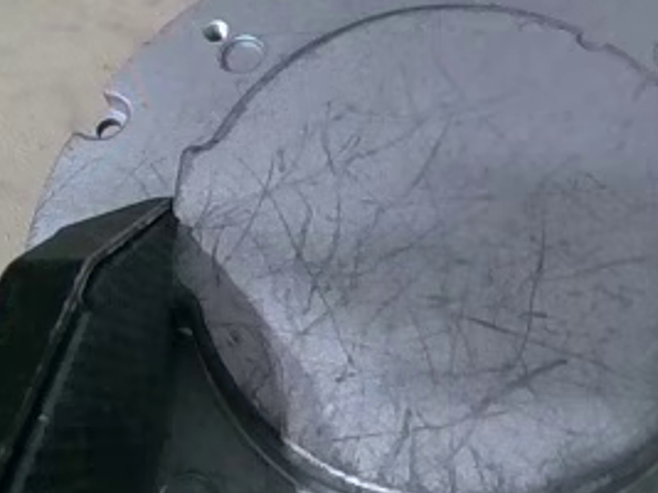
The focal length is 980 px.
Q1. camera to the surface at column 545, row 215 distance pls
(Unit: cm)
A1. 9.8 cm

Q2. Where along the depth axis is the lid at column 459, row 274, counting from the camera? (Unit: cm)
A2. 9.7 cm

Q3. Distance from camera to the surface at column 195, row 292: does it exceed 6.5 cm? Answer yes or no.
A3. yes

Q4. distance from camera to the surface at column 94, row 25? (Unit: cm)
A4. 16.3 cm

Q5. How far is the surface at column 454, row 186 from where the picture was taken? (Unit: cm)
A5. 10.1 cm

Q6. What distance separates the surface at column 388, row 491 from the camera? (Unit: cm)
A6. 8.9 cm

